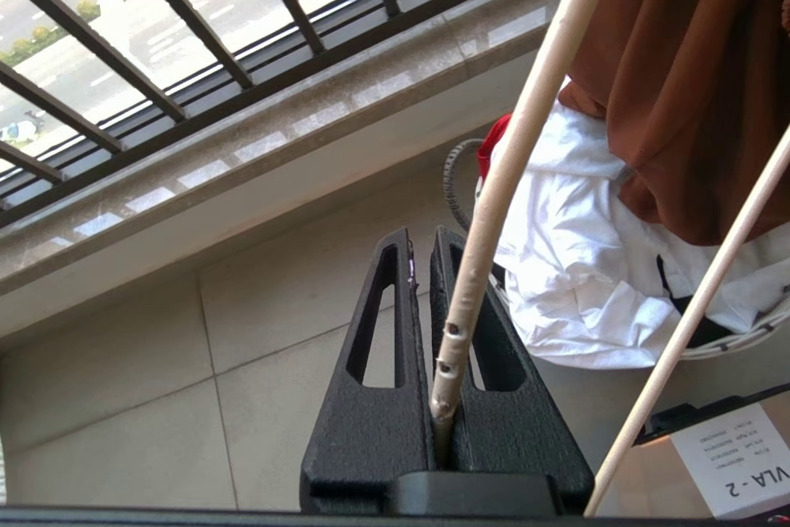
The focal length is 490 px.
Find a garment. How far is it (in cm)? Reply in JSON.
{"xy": [594, 315], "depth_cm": 53.5}
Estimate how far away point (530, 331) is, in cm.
54.8
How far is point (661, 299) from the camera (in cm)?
52.5
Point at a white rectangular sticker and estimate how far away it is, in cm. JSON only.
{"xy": [740, 462], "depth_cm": 51.9}
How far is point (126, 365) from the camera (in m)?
1.116
